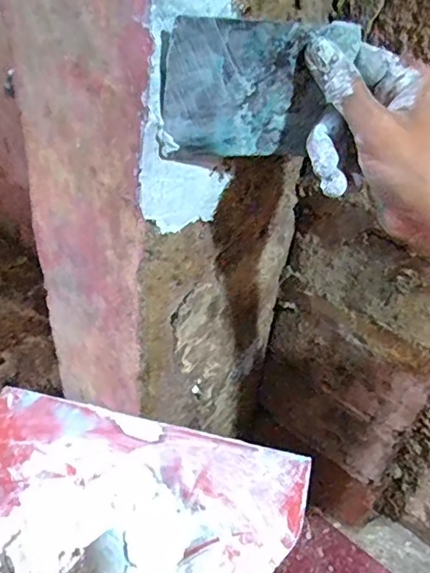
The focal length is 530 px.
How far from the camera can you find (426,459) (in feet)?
1.892

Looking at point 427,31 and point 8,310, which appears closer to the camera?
point 427,31

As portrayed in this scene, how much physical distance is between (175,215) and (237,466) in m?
0.167

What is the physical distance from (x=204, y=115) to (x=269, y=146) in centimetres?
5.0

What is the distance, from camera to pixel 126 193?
13.15 inches

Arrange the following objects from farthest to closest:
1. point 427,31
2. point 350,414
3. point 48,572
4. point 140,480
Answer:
point 350,414 → point 427,31 → point 140,480 → point 48,572

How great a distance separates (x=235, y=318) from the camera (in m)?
0.514

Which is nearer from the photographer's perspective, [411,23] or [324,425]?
[411,23]

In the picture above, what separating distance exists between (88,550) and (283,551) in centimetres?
11.1

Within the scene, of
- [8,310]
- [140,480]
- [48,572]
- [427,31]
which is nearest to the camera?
[48,572]

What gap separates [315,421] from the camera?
0.608 meters

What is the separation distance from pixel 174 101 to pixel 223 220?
12.0 centimetres

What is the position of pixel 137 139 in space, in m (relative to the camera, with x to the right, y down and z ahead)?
(-0.044, -0.083, 0.304)

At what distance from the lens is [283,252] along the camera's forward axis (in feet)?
1.657

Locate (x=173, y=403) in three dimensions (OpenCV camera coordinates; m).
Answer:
(-0.040, 0.112, 0.506)

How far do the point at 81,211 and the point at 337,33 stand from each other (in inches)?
7.90

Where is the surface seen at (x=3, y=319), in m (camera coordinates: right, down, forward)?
(-0.380, 0.060, 0.958)

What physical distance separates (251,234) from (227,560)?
24.7cm

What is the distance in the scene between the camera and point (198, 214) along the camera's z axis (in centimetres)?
36.6

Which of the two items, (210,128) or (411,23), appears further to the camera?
(411,23)

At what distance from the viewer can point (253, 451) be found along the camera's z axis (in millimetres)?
345

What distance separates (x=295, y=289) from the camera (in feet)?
1.740

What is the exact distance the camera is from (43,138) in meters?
0.366
